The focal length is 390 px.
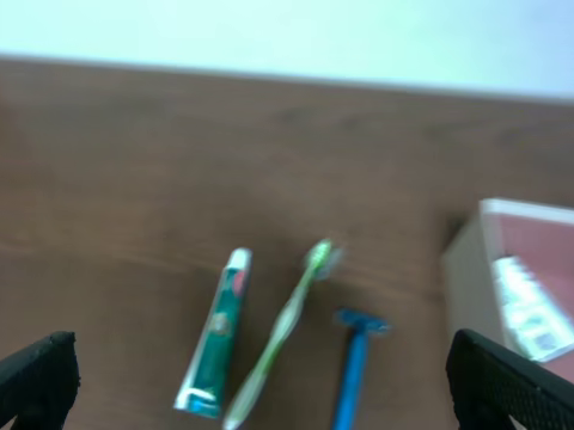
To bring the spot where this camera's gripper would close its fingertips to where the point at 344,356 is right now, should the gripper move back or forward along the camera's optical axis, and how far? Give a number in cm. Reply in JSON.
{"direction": "forward", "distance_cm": 24.0}

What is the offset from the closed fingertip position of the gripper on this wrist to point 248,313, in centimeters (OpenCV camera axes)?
(-2.7, 5.6, 25.8)

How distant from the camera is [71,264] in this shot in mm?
368

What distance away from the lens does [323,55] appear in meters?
0.569

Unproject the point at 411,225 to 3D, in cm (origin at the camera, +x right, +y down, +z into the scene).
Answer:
(13.3, 1.1, 42.8)

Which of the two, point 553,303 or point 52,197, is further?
point 52,197

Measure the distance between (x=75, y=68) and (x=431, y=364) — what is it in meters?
0.620

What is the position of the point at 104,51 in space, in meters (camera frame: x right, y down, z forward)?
(-0.286, -0.256, 0.584)

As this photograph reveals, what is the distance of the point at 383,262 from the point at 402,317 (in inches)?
2.29

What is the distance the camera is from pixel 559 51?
1.792 feet

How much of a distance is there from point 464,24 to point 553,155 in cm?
20.3

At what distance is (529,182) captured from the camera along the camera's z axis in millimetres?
478

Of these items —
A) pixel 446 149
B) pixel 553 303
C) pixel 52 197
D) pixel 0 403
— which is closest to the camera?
pixel 0 403

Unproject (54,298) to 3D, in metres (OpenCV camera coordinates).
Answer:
(-0.219, 0.078, 0.346)

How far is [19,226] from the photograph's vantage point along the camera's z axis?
0.392 m

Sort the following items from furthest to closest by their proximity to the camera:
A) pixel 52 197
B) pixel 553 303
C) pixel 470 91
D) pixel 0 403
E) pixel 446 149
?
pixel 470 91
pixel 446 149
pixel 52 197
pixel 553 303
pixel 0 403

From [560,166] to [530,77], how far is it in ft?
0.517

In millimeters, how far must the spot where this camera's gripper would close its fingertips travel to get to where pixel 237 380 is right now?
247

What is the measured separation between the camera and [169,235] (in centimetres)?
39.7

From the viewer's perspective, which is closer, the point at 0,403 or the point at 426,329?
the point at 0,403

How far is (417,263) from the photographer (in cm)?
39.8

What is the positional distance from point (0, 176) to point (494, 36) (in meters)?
0.652

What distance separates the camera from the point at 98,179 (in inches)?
17.22

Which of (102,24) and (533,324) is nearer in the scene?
(533,324)

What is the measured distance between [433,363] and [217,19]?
499mm

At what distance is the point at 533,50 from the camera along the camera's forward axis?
21.52 inches

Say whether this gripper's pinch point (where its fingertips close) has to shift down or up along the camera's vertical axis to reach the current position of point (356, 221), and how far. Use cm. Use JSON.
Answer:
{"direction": "up", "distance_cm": 2.7}
